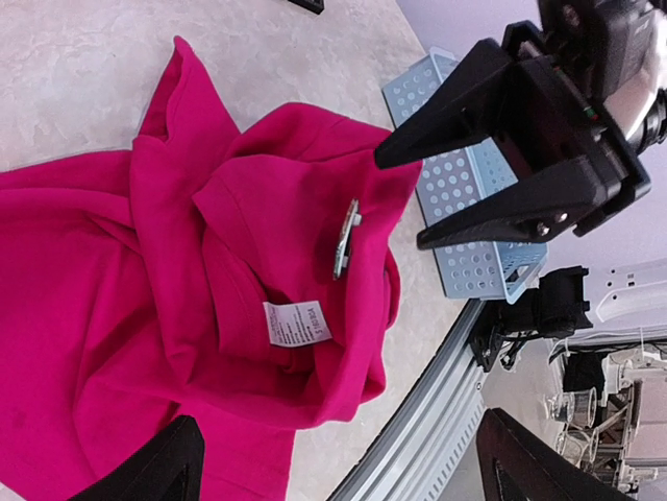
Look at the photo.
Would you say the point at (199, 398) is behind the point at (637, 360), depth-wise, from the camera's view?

no

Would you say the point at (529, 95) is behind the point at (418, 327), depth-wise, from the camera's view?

no

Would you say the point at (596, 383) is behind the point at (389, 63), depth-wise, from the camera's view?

yes

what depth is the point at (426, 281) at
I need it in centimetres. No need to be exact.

about 40 cm

